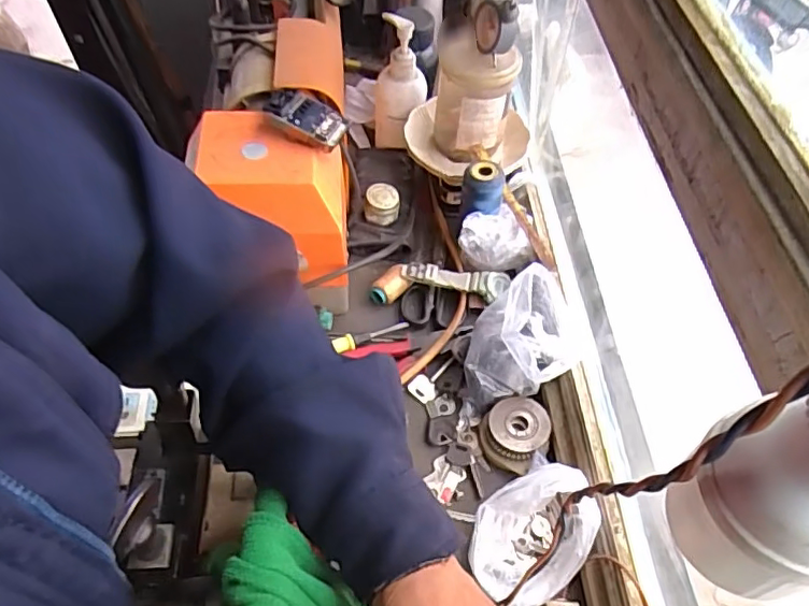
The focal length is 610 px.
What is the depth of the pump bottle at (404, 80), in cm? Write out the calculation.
Opposite edges: (405, 18), (395, 149)
Real size ~ 16.0 cm
Size in pixels = sqrt((405 - 395)**2 + (149 - 18)**2) = 131 px
Depth = focal length * real size / size in pixels = 610 * 16.0 / 131 = 74.5 cm
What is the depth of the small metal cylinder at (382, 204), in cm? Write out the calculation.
Opposite edges: (382, 182), (382, 226)
Real size ~ 4.9 cm
Size in pixels = 226 - 182 = 44 px
Depth = focal length * real size / size in pixels = 610 * 4.9 / 44 = 67.9 cm
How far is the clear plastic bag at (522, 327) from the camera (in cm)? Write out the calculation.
Opposite edges: (533, 262), (533, 395)
Real size ~ 12.3 cm
Size in pixels = 395 - 262 = 133 px
Depth = focal length * real size / size in pixels = 610 * 12.3 / 133 = 56.4 cm
